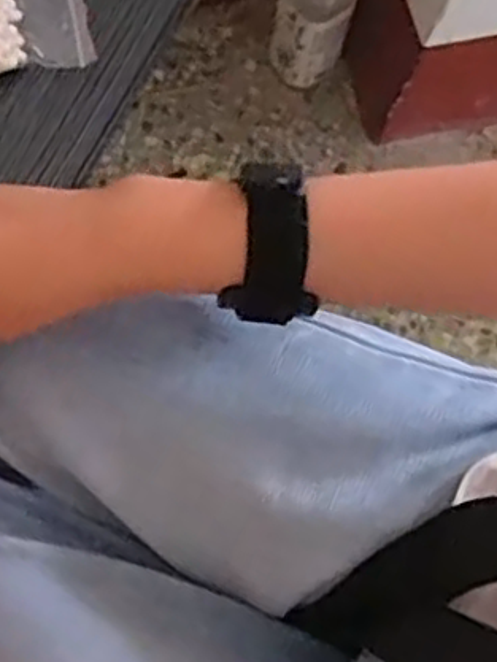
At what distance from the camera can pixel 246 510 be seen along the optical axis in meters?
0.406

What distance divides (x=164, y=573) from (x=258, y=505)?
5.9cm

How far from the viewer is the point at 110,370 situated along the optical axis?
0.387m

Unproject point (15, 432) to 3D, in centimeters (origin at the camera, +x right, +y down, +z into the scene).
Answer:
(-9.9, 4.3, 39.4)

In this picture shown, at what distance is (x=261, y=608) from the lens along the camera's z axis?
1.445 feet

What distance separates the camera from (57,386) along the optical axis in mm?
383

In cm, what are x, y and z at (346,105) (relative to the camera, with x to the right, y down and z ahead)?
(10.1, -23.4, 97.4)

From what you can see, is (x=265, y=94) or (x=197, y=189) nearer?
(x=197, y=189)

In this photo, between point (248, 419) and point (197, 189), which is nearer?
point (197, 189)

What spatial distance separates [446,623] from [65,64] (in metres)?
0.268

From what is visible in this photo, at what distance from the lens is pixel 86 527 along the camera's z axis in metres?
0.425

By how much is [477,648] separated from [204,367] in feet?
0.488

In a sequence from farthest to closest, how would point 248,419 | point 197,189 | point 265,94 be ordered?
1. point 265,94
2. point 248,419
3. point 197,189

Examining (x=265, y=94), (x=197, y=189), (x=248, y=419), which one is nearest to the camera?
(x=197, y=189)

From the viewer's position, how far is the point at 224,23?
975 millimetres

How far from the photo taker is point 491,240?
337 mm

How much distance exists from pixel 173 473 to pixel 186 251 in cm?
11.6

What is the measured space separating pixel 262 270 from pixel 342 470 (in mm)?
107

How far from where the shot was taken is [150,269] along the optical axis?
0.327 meters

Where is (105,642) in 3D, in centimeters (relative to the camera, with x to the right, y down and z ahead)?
(-5.9, 12.6, 38.5)

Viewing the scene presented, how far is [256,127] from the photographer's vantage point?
0.948 m

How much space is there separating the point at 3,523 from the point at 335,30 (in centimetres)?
61.2
